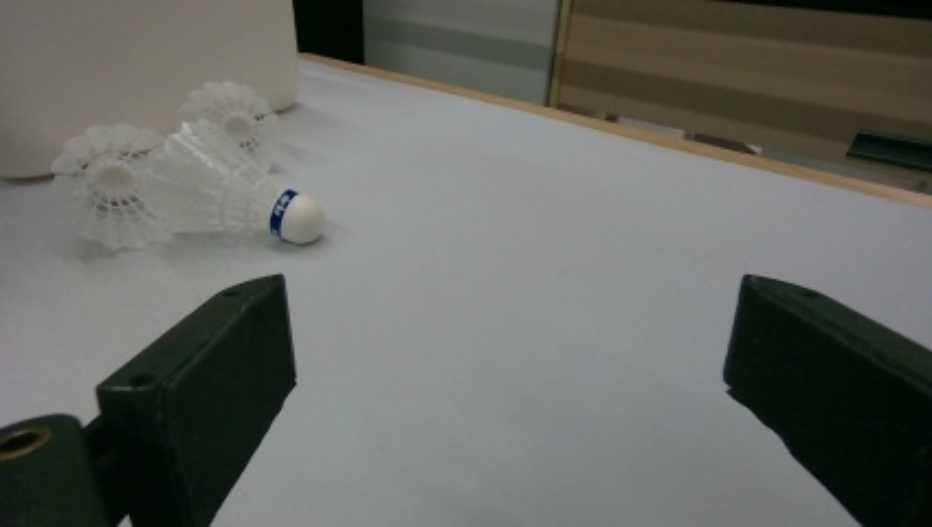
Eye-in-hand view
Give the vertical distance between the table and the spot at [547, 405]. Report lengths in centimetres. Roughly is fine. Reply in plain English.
The spot at [547, 405] is 0 centimeters above the table.

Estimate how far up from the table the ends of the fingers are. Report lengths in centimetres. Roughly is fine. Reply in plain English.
The tool tip's height over the table is 7 centimeters.

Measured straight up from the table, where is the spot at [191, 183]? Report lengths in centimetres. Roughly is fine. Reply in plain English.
Measured up from the table, the spot at [191, 183] is at 3 centimeters.

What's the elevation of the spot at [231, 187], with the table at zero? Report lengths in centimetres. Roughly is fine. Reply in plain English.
Relative to the table, the height of the spot at [231, 187] is 3 centimeters.

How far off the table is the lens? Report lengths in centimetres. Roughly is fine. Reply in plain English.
The lens's height over the table is 14 centimeters.

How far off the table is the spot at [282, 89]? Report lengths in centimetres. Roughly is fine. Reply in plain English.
The spot at [282, 89] is 2 centimeters above the table.

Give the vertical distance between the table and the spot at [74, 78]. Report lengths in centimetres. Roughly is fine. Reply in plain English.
The spot at [74, 78] is 6 centimeters above the table.

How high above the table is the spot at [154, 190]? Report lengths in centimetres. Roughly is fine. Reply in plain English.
The spot at [154, 190] is 3 centimeters above the table.

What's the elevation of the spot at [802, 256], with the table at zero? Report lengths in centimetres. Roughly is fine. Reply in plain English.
The spot at [802, 256] is 0 centimeters above the table.

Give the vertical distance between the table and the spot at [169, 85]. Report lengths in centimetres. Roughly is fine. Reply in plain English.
The spot at [169, 85] is 5 centimeters above the table.

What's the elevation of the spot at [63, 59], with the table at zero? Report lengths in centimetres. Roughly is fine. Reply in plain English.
Measured up from the table, the spot at [63, 59] is at 7 centimeters.

